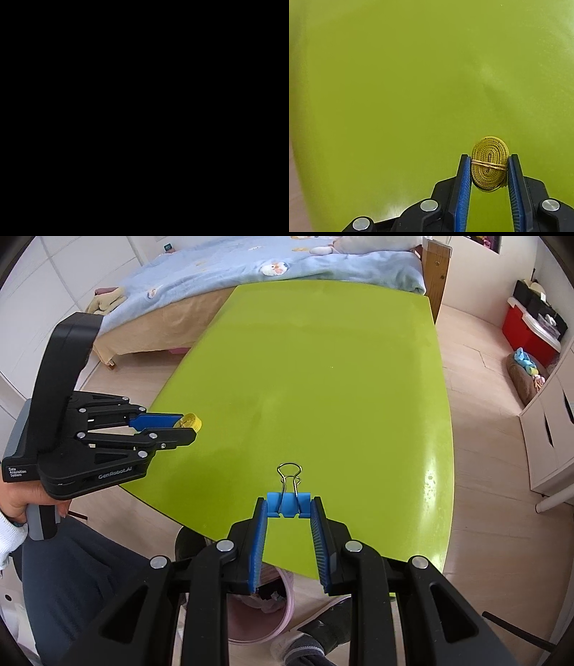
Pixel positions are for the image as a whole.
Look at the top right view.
For this image, determine the depth of the spot at pixel column 524, row 31. Report lengths in centimeters. Return JSON.
Answer: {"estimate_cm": 21.6}
The green table at column 450, row 35 — depth? Report lengths in centimeters. Return JSON.
Answer: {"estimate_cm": 23.0}
Is the yellow coiled tape roll at column 489, row 169 in front of the spot at pixel column 477, row 98, as seen from the camera? Return JSON.
Answer: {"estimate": true}
Range to the spot at pixel column 534, row 33? Report lengths in centimeters. Return JSON.
Answer: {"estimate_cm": 21.3}
Work out whether the spot at pixel column 478, row 185 or the spot at pixel column 507, row 120 is the more distant one. Return JSON.
Answer: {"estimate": "spot at pixel column 507, row 120"}
Is the camera more than 3 centimeters away from the spot at pixel column 409, row 224? Return JSON.
Answer: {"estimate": true}
